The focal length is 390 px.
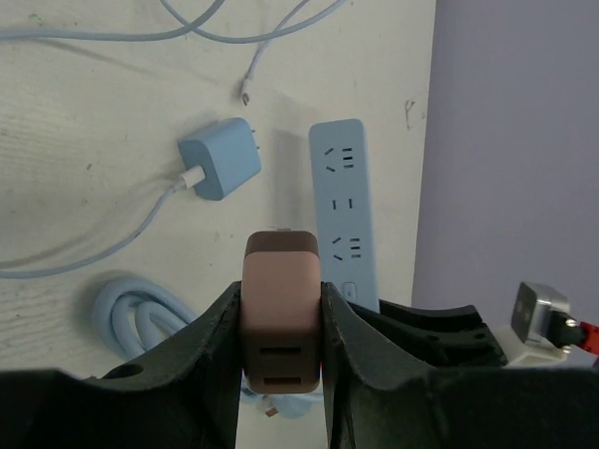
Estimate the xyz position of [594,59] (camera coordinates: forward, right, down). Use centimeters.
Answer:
(56.2, 44.0, -24.7)

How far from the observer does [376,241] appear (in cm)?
52.1

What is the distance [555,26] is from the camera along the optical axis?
588mm

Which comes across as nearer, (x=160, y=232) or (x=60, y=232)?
(x=60, y=232)

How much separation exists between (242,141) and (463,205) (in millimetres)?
523

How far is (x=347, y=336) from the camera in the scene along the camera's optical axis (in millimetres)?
91

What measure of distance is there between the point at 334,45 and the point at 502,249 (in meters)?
0.450

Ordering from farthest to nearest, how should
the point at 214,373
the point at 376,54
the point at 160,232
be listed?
the point at 376,54
the point at 160,232
the point at 214,373

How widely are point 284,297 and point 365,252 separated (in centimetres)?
18.7

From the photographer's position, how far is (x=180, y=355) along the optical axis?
8.1cm

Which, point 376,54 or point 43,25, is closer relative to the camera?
point 43,25

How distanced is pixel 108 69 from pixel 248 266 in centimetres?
15.0

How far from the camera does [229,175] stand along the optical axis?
0.248 meters

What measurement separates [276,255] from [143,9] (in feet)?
0.585

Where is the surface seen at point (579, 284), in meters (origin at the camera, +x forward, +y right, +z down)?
(0.576, 0.427, 0.092)

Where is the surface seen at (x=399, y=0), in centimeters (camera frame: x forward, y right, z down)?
(51.1, 13.5, -30.0)

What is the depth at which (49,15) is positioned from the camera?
180mm

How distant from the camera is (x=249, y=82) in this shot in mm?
284

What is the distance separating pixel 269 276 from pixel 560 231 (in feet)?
2.046

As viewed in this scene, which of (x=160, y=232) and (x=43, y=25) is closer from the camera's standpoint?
(x=43, y=25)

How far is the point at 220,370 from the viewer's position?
0.083 m

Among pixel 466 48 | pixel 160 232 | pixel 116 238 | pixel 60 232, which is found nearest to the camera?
pixel 60 232

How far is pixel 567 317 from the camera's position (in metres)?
0.268
